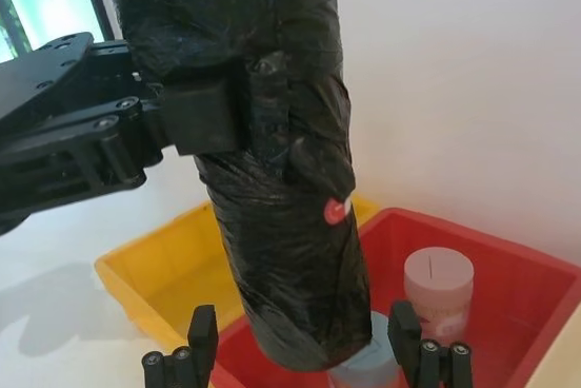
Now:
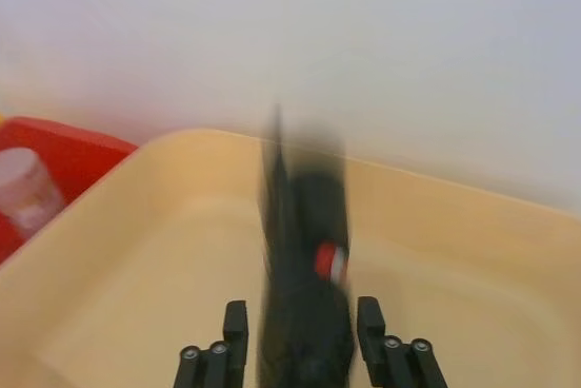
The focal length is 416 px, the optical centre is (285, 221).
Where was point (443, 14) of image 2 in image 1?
out of view
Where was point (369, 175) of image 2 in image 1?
out of view
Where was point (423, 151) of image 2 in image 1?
out of view
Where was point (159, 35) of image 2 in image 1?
[547, 140]
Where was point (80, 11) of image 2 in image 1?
[437, 108]
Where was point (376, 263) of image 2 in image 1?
out of view
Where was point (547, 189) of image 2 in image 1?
out of view
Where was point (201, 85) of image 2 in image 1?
out of view
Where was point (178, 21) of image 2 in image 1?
out of view
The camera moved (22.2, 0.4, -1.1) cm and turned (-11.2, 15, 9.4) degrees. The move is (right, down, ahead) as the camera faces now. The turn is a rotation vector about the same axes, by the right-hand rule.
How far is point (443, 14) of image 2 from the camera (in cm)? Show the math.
In image 1: out of view, so can't triangulate
Estimated depth ≈ 23.0 cm
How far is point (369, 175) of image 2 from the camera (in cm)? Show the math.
In image 1: out of view, so can't triangulate
Estimated depth ≈ 30.8 cm
